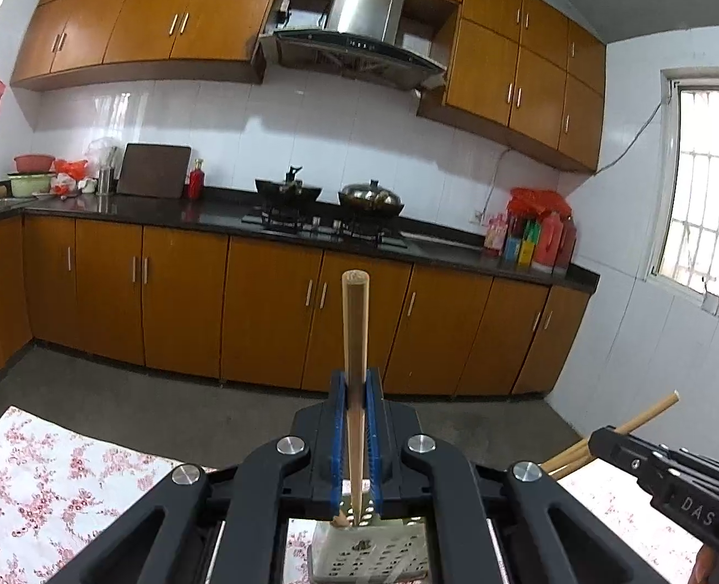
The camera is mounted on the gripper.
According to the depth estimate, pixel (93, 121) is 4.5 feet from the camera.
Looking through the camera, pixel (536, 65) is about 4.5 feet away.
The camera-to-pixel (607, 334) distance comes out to 4.9 feet.
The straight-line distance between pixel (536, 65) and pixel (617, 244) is 3.6 feet.
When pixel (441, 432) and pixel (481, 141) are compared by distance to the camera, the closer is pixel (441, 432).
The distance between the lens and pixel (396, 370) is 5.2 feet.
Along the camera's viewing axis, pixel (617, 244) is 4.9 feet out.
